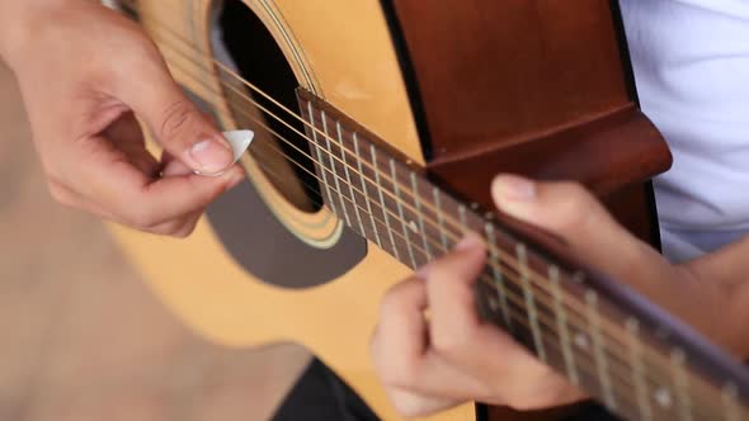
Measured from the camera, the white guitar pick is 25.4 inches away.
